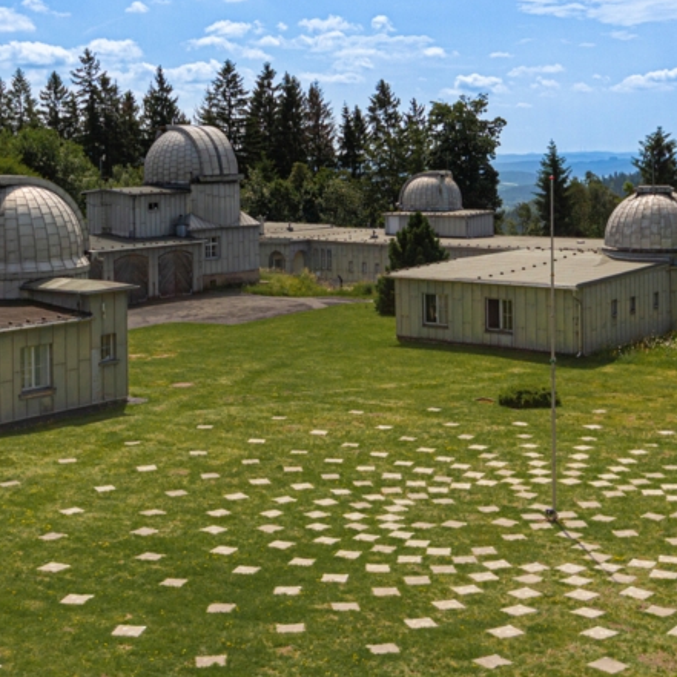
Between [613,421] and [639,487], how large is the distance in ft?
22.3

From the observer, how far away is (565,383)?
3337 centimetres

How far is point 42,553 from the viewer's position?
17122 millimetres

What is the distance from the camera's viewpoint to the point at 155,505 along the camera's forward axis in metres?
19.9

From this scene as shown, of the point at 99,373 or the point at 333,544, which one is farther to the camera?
the point at 99,373

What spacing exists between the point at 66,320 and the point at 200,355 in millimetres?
11021

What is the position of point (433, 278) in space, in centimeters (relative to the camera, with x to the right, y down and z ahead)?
(364, -229, 4059)

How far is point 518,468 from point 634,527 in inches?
167

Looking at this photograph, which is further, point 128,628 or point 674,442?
point 674,442

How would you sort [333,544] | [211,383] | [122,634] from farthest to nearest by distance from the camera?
1. [211,383]
2. [333,544]
3. [122,634]

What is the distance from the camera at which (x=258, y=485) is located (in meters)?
21.2

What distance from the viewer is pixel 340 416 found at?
2822 centimetres

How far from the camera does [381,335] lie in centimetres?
4347

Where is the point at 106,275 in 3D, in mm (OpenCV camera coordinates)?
(-11835, -3211, 53855)

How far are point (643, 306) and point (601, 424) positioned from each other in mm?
15997

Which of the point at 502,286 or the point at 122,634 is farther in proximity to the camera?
the point at 502,286

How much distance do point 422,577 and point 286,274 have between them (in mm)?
53666

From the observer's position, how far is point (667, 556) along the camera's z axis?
1704cm

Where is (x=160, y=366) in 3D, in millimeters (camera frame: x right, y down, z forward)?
(-6155, 954, 36600)

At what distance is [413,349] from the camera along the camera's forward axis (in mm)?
40165

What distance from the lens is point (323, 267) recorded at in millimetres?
70371

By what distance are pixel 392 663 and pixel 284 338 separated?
3030 centimetres

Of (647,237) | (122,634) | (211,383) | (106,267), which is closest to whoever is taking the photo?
(122,634)
